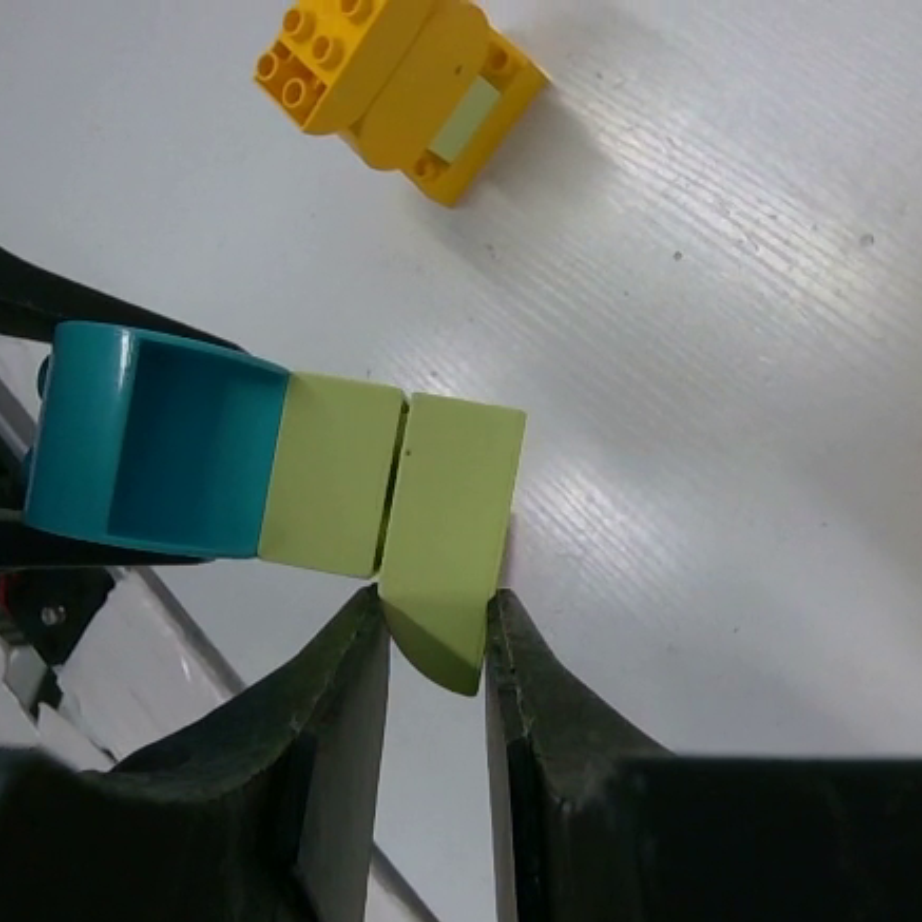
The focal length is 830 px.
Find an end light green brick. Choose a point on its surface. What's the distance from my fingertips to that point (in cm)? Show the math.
Where the fingertips would meet: at (438, 605), depth: about 14.9 cm
End light green brick: at (454, 517), depth: about 13.3 cm
Ahead = object depth - fingertip depth = 13.3 - 14.9 = -1.6 cm
Right of the fingertips: about 0.3 cm
Down from the fingertips: about -1.6 cm
Total distance = sqrt(ahead^2 + right^2 + down^2) = sqrt((-1.6)^2 + 0.3^2 + (-1.6)^2) = 2.3 cm
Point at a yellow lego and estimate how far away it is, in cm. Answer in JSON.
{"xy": [399, 77], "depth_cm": 27.1}
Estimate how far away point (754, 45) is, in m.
0.285
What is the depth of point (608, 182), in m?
0.313
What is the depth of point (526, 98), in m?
0.323
